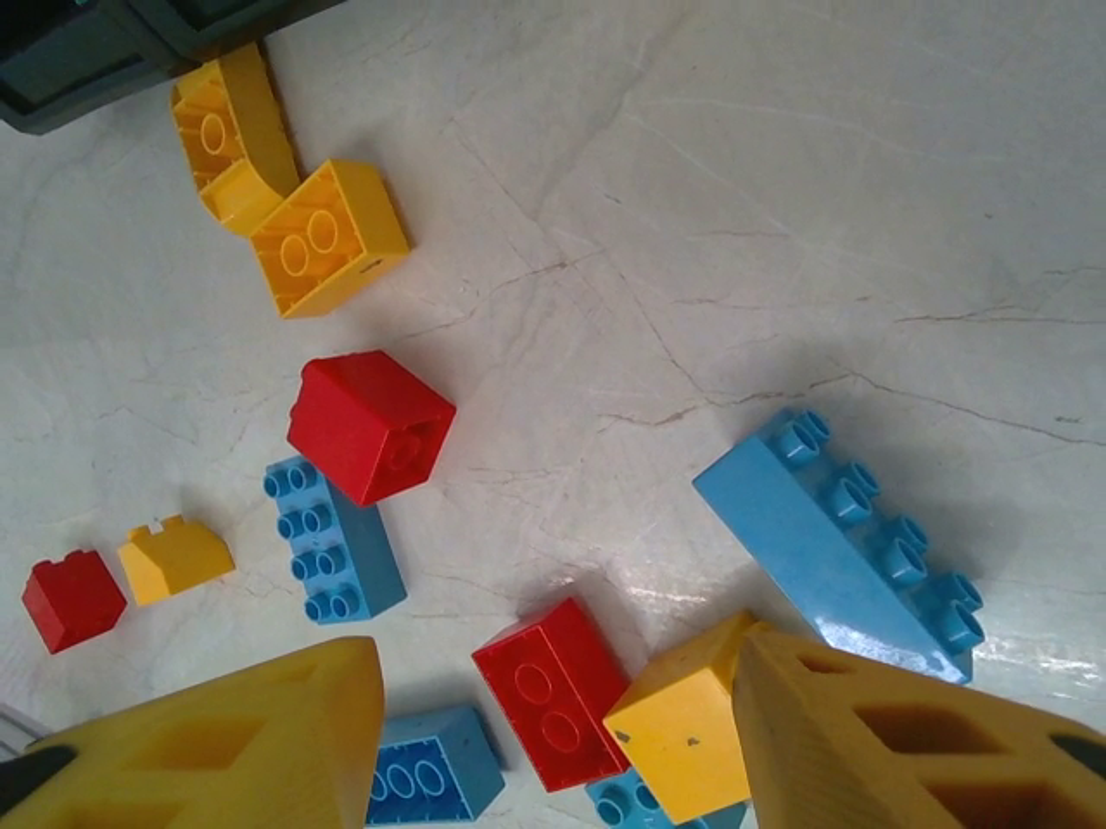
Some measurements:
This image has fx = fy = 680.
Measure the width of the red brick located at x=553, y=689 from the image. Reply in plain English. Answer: The width of the red brick located at x=553, y=689 is 3.9 cm.
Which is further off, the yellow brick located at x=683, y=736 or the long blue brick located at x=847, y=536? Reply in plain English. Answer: Between the yellow brick located at x=683, y=736 and the long blue brick located at x=847, y=536, the more distant from the lens is the yellow brick.
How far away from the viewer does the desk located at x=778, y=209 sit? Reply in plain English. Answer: Measured from the camera, the desk located at x=778, y=209 is 16.1 cm away.
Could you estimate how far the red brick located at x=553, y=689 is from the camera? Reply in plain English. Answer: Measured from the camera, the red brick located at x=553, y=689 is 19.9 cm away.
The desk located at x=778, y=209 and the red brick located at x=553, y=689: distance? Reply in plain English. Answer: Straight-line distance, the desk located at x=778, y=209 to the red brick located at x=553, y=689: 14.5 cm.
